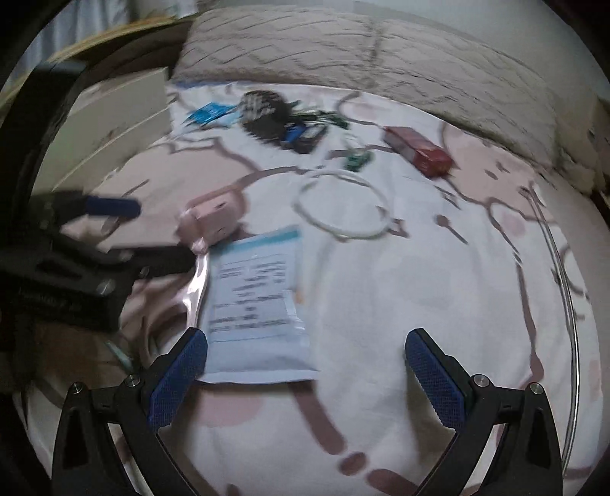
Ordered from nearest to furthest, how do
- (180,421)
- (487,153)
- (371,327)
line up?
1. (180,421)
2. (371,327)
3. (487,153)

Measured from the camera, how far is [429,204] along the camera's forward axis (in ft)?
0.66

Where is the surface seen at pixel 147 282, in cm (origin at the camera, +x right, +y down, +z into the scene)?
(-10.5, 1.3, 12.9)

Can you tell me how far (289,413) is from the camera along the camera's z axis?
0.09 meters

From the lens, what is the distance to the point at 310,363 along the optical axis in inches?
4.16

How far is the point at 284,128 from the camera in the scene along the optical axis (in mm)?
251

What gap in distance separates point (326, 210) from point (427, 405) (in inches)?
5.82

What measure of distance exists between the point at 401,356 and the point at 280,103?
0.900 feet

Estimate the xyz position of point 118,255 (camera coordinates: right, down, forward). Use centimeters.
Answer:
(-8.5, -0.3, 8.1)

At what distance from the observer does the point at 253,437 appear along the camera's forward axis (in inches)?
3.32

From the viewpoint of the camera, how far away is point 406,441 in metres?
0.08

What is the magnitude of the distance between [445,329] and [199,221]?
0.531ft

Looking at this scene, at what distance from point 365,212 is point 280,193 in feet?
0.23

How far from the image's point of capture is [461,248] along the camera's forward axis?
16.8 cm

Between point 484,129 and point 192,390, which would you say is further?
point 484,129

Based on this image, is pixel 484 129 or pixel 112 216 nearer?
pixel 112 216

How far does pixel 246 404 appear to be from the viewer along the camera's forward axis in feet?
0.31

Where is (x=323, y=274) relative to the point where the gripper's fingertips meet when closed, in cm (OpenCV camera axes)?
(0.8, -3.0, 1.2)

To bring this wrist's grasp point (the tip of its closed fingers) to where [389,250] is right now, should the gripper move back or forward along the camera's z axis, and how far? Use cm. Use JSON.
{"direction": "forward", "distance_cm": 3.0}

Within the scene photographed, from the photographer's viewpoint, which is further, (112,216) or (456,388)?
(112,216)

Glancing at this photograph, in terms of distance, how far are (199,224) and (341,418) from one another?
0.423ft

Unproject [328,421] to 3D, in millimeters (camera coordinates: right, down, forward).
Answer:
(10, 74, 92)

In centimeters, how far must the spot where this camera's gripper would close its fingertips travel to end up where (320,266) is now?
3.9

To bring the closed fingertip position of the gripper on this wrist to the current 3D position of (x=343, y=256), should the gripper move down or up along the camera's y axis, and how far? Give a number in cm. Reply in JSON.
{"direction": "up", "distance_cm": 4.1}

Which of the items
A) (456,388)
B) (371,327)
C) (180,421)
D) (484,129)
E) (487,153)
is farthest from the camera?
(484,129)

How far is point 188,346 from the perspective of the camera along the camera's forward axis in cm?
8.9

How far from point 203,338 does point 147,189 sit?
0.18 meters
